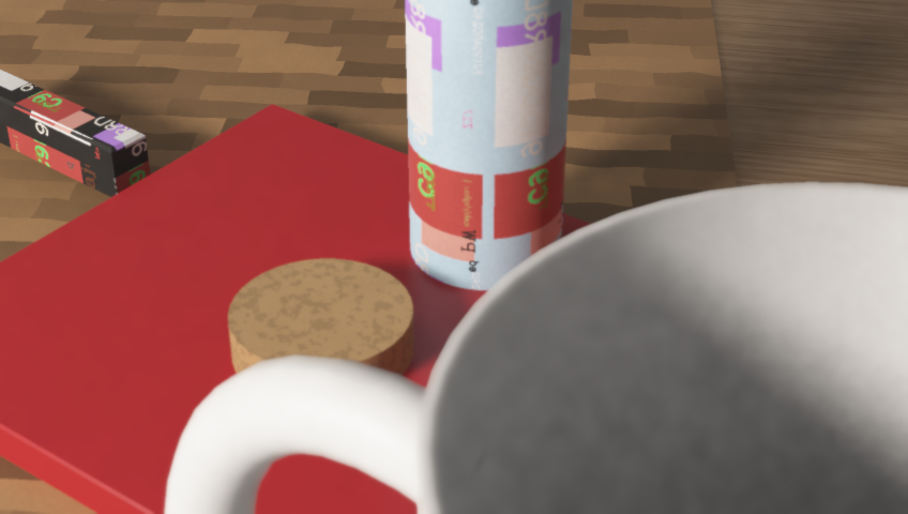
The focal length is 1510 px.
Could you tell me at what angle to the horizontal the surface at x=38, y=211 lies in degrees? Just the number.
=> 0
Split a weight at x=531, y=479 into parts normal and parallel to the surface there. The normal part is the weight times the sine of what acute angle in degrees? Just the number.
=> 1
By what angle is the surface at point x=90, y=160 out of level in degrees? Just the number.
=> 90
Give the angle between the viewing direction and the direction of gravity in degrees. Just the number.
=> 56
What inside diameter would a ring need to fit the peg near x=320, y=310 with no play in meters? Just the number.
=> 0.035
